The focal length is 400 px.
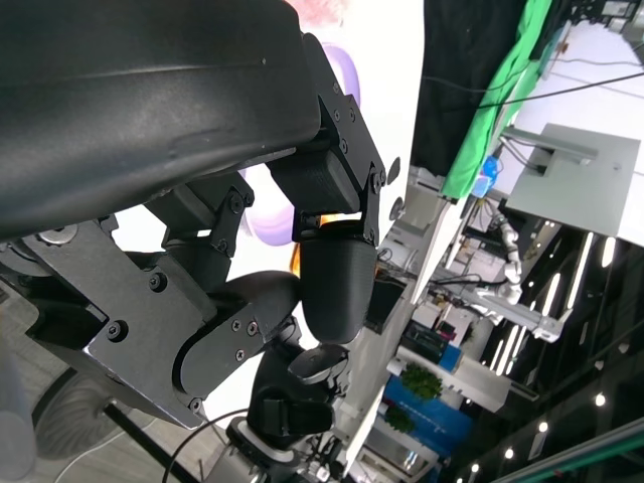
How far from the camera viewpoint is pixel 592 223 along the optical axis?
1.297 meters

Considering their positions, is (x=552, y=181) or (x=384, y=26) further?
(x=552, y=181)

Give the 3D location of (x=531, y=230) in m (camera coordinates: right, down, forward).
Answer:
(1.222, -0.064, 2.374)

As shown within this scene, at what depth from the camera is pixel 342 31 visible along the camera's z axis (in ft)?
1.277

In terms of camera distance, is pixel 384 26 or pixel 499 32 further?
pixel 499 32

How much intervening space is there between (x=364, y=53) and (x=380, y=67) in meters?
0.064

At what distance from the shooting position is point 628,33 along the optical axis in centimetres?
110.1

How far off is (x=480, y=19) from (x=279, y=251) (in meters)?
0.666

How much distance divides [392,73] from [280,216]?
0.276m

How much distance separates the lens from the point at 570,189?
1.376 m

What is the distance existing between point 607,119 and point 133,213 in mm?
2307

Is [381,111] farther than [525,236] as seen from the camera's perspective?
No

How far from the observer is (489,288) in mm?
2351

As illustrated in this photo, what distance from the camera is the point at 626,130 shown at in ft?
6.279

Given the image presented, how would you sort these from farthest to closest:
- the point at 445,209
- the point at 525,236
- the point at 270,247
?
1. the point at 525,236
2. the point at 445,209
3. the point at 270,247

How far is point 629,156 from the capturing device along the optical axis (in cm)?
142.1

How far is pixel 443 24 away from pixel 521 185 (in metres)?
0.786

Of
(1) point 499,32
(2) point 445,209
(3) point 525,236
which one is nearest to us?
(1) point 499,32

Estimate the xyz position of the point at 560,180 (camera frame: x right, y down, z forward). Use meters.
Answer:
(0.827, -0.216, 1.403)

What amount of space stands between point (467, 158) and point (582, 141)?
2.555ft

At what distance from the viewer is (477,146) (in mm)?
988

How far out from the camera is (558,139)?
4.913 ft

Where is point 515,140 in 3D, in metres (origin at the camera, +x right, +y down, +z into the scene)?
(0.742, -0.400, 1.564)
